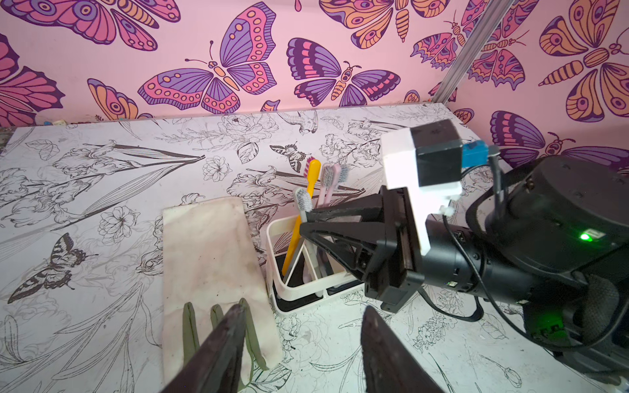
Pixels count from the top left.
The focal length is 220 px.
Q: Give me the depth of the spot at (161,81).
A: 481 mm
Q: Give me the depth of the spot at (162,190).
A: 395 mm
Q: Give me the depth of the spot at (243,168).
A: 454 mm
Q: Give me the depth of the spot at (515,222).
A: 158 mm
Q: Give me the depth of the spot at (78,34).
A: 386 mm
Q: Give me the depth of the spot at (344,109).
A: 647 mm
